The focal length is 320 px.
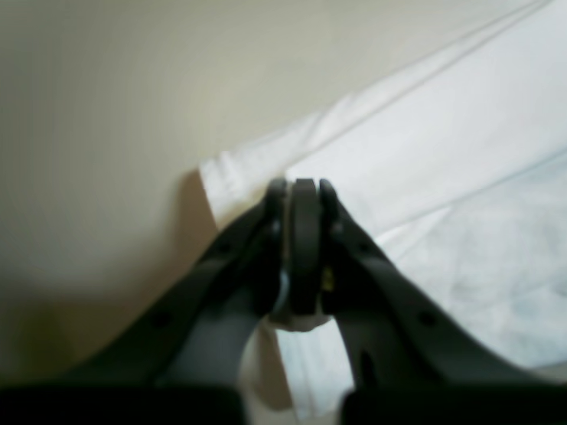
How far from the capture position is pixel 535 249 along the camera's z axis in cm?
16.9

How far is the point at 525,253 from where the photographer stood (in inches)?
6.70

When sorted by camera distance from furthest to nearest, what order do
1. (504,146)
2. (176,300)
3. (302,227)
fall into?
(504,146) → (302,227) → (176,300)

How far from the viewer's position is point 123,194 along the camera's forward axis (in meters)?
0.207

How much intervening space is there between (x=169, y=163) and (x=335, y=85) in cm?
11.1

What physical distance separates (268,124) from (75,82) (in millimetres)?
120

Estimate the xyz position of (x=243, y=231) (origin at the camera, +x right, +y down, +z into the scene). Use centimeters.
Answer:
(-1.2, 0.6, 9.6)

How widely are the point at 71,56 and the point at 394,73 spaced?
0.189 m

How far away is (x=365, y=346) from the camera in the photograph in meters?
0.080

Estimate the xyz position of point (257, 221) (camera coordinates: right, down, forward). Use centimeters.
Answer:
(-0.8, 0.3, 10.0)

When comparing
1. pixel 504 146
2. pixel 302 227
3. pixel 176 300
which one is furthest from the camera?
pixel 504 146

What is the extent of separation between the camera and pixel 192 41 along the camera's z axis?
0.627ft

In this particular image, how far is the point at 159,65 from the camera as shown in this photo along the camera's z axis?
0.195m

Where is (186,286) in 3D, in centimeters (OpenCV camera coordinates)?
(-2.2, 1.7, 7.4)

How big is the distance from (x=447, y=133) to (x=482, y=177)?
0.106 ft

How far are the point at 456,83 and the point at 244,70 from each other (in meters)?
0.118

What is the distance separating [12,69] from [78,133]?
2.20 inches

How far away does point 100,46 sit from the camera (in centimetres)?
19.4

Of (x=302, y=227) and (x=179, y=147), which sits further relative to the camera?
(x=179, y=147)

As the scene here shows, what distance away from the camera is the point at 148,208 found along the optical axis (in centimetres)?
20.7

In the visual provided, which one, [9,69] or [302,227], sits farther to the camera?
[9,69]

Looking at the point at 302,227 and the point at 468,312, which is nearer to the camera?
the point at 302,227

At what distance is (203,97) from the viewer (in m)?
0.197
